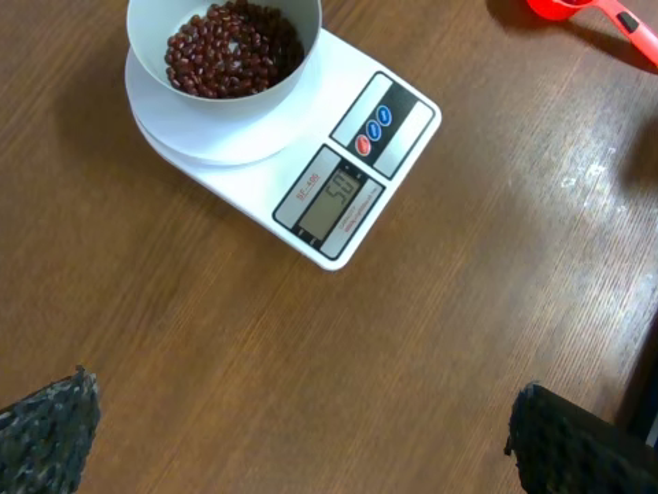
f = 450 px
(1) How far apart, point to point, are the scale at 339,173 and the scoop at 649,44?
a) 116.1cm
b) 28.2cm
c) 13.9cm
d) 57.2cm
Solution: b)
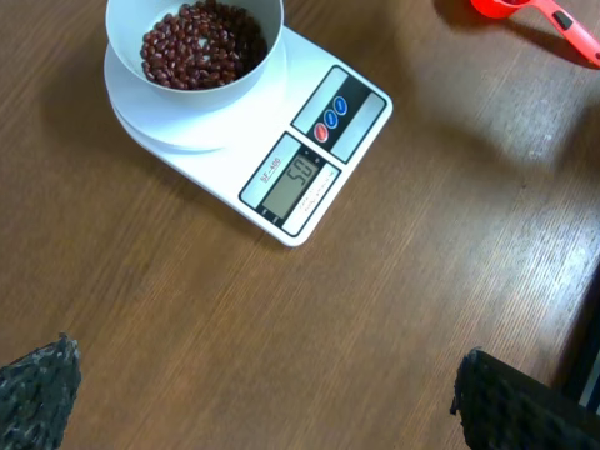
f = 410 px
(2) How far apart, point to point, are the scale at 355,106 and the point at 330,105?
a) 3.7cm
b) 2.1cm
Solution: b)
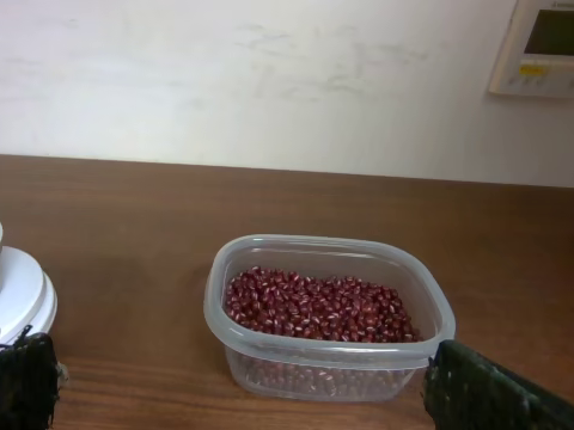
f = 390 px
(3) How far apart, point to point, are the point at 132,139 and the tub at 329,313?
a) 22.3cm
b) 44.7cm
Solution: b)
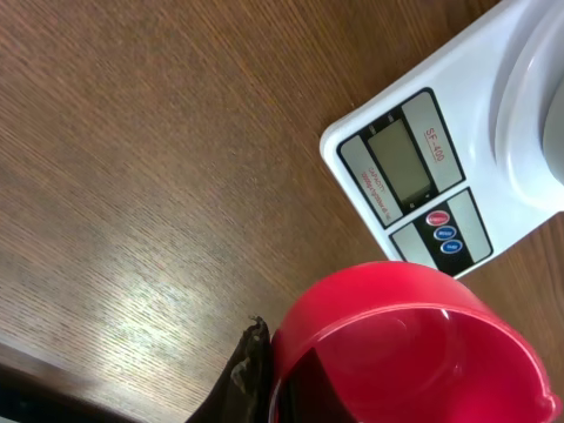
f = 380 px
(4) How far apart, point to point, are the point at 95,235 and the scoop at 413,346?
a) 8.5cm
b) 16.5cm
Solution: b)
